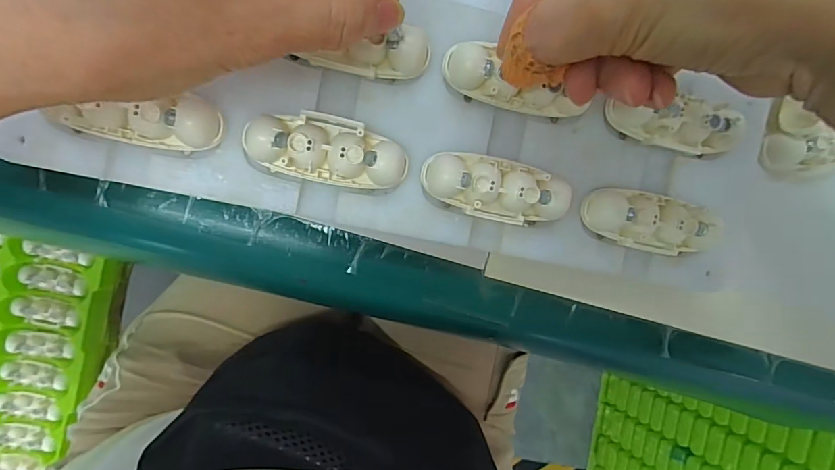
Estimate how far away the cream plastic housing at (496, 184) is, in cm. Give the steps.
Endpoints: (421, 173), (570, 205)
Real size ≈ 6.4 cm
Size in pixels = √((570 - 421)² + (205 - 173)²) = 152 px
Focal length ≈ 480 px
Depth = focal length · real size / size in pixels = 480 · 6.4 / 152 = 20.2 cm
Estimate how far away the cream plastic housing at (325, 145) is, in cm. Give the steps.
Endpoints: (242, 131), (408, 166)
Real size ≈ 6.7 cm
Size in pixels = √((408 - 242)² + (166 - 131)²) = 170 px
Depth = focal length · real size / size in pixels = 480 · 6.7 / 170 = 18.9 cm
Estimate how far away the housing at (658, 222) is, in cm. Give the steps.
Endpoints: (580, 206), (719, 236)
Real size ≈ 6.3 cm
Size in pixels = √((719 - 580)² + (236 - 206)²) = 142 px
Depth = focal length · real size / size in pixels = 480 · 6.3 / 142 = 21.3 cm
